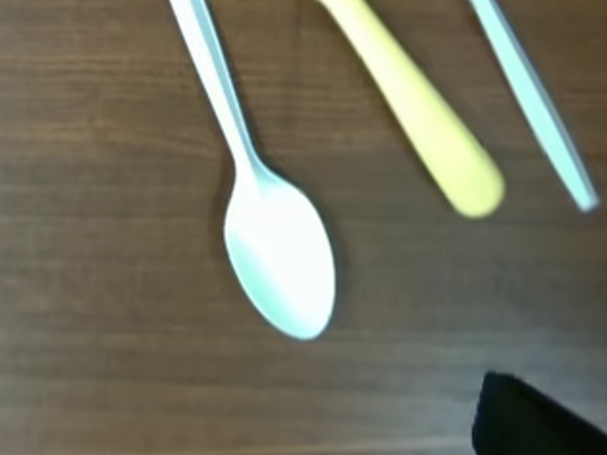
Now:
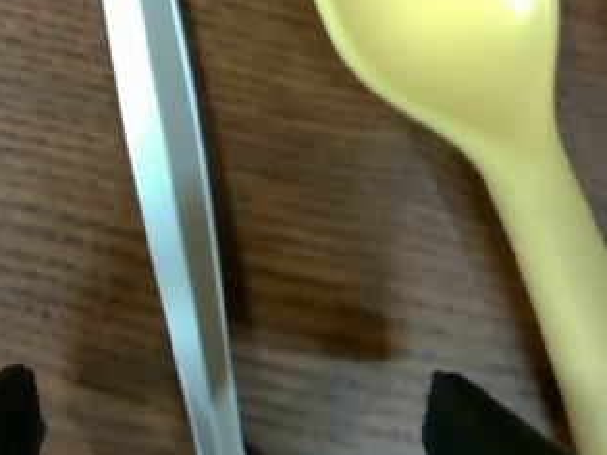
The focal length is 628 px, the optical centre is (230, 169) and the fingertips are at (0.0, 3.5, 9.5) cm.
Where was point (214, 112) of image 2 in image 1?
[212, 5]
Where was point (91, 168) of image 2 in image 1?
[166, 39]
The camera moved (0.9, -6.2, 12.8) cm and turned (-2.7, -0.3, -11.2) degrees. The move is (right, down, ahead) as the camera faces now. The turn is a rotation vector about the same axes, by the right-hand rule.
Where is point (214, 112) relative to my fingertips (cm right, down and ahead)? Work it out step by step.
In image 1: (212, 5)
Lens distortion: small
With the camera's turn undone = (212, 5) rotated by (2.7, 0.3, 11.2) degrees = (251, -27)
Disparity in y = -27 − 112 = -139 px
Pixels from centre = -27 − 169 = -196 px
Depth = (focal length × move down − pixels from centre × move ahead) ÷ disparity = (628 × (-6.2) − (-196) × 12.8) ÷ (-139) = (-3893.6 − (-2508.8)) ÷ (-139) = -1384.8 ÷ (-139) = 10.0 cm
Right of the camera = (x − centre x) × depth ÷ focal length = (214 − 230) × 10.0 ÷ 628 = -0.3 cm
Down from the camera = (y − centre y) × depth ÷ focal length = (112 − 169) × 10.0 ÷ 628 = -0.9 cm
From the fingertips = (right, down, depth) − fingertips = (-0.3, -0.9, 10.0) − (0.0, 3.5, 9.5) = (-0.3, -4.4, 0.5) cm
Between the fingers? no
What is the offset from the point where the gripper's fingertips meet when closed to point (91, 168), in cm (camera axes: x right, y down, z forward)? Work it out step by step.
In image 1: (166, 39)
Lens distortion: small
With the camera's turn undone = (166, 39) rotated by (2.7, 0.3, 11.2) degrees = (198, -2)
Disparity in y = -2 − 168 = -170 px
Pixels from centre = -2 − 169 = -171 px
Depth = (focal length × move down − pixels from centre × move ahead) ÷ disparity = (628 × (-6.2) − (-171) × 12.8) ÷ (-170) = (-3893.6 − (-2188.8)) ÷ (-170) = -1704.8 ÷ (-170) = 10.0 cm
Right of the camera = (x − centre x) × depth ÷ focal length = (91 − 230) × 10.0 ÷ 628 = -2.2 cm
Down from the camera = (y − centre y) × depth ÷ focal length = (168 − 169) × 10.0 ÷ 628 = 0.0 cm
From the fingertips = (right, down, depth) − fingertips = (-2.2, 0.0, 10.0) − (0.0, 3.5, 9.5) = (-2.2, -3.5, 0.5) cm
Between the fingers? no
